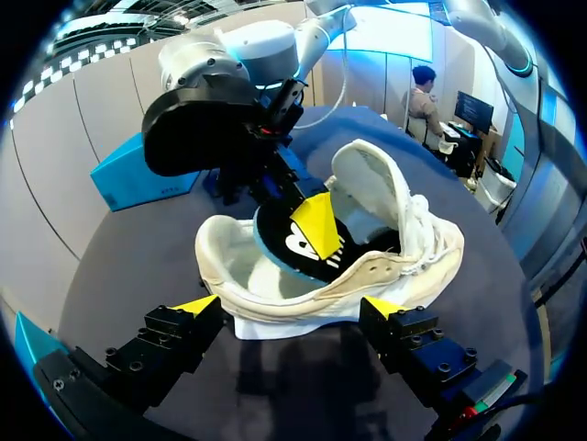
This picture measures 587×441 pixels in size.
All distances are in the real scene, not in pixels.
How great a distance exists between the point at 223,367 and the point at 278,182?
186 millimetres

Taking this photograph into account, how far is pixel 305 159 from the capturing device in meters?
0.421

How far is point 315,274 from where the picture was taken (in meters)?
0.116

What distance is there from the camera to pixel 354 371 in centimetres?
14.0

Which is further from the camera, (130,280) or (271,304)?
(130,280)

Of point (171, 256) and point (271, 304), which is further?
point (171, 256)

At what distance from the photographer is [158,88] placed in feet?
4.771

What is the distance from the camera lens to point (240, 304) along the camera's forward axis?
124mm

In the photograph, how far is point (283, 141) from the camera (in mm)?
137

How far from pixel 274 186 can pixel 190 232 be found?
22.4cm

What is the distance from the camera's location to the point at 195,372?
143 millimetres

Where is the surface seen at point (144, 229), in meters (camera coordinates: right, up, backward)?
(-0.298, -0.008, -0.311)

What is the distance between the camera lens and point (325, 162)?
403mm

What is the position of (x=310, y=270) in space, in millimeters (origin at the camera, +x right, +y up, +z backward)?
(11, -28, -116)

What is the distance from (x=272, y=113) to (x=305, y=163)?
29.7cm

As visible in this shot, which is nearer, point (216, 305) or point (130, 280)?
point (216, 305)

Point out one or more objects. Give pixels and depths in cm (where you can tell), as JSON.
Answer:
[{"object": "insole", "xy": [303, 246], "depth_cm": 12.6}, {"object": "shoe", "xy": [276, 298]}]

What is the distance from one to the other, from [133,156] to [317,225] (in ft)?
1.352
